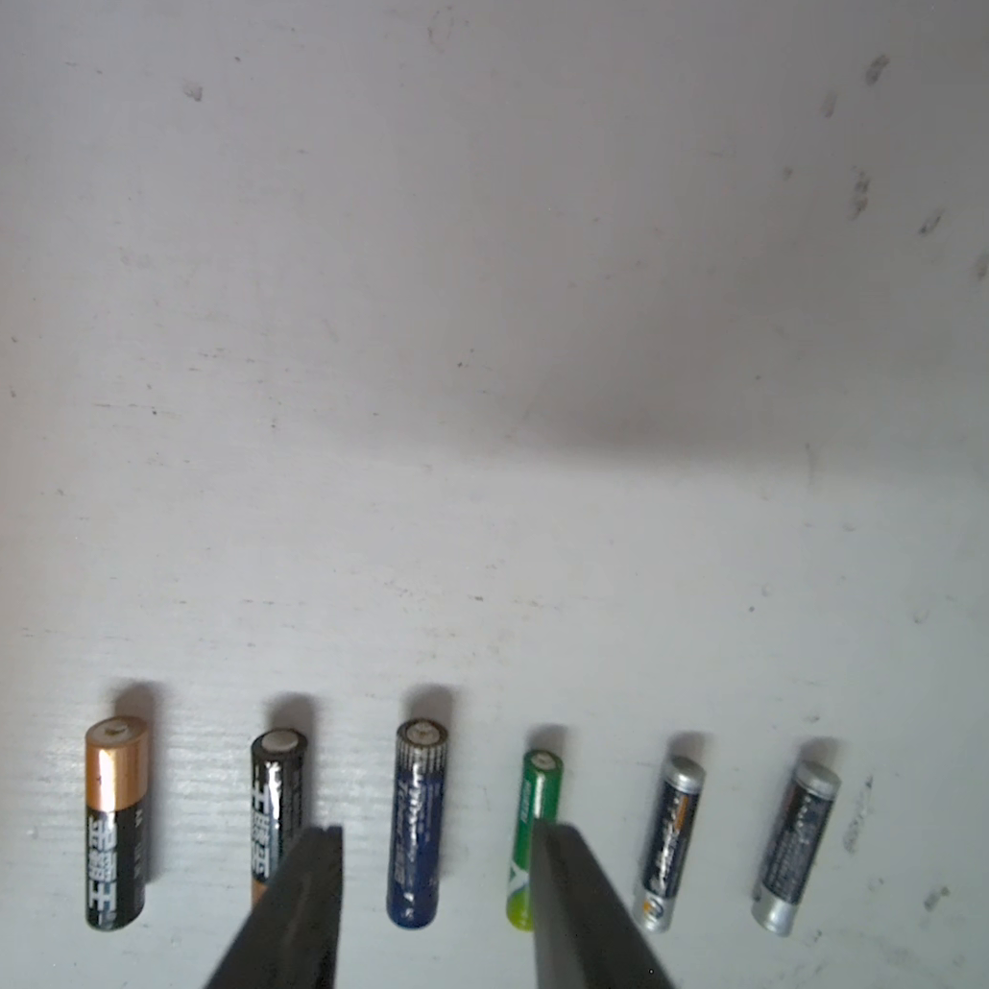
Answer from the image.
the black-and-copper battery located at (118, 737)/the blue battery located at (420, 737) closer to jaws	the blue battery
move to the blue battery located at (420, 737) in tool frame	left by 0.1 inches, down by 1.3 inches, forward by 2.1 inches
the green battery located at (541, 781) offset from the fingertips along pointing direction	2.0 inches
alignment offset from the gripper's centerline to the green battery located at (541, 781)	right by 1.1 inches, down by 1.7 inches
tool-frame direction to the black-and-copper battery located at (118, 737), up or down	down
